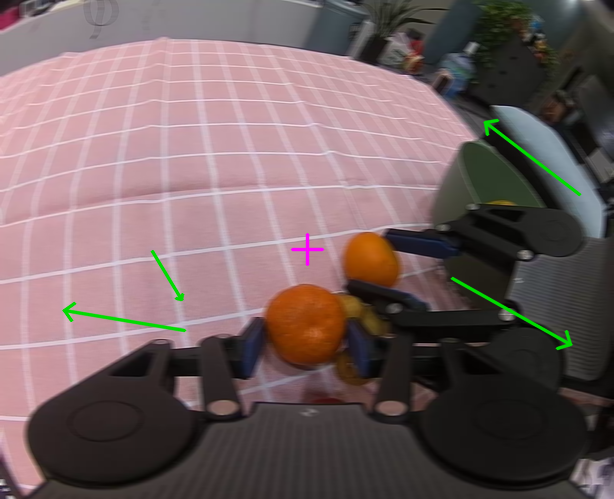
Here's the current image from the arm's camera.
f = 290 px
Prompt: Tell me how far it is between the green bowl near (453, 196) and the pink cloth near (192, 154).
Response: 20.4 centimetres

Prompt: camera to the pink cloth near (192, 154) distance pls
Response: 18.8 centimetres

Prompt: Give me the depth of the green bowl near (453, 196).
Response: 20.6 centimetres

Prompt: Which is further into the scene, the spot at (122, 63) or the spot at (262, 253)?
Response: the spot at (122, 63)

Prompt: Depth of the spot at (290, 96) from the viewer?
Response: 27.1 centimetres

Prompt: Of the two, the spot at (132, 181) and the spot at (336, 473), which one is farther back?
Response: the spot at (132, 181)

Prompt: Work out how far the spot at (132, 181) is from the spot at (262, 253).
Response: 10.2 centimetres

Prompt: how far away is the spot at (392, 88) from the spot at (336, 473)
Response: 48.9 centimetres

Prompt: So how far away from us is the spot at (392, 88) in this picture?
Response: 39.4 centimetres

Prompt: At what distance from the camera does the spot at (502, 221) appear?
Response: 13.8 centimetres

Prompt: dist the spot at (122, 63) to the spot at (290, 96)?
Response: 21.0 centimetres

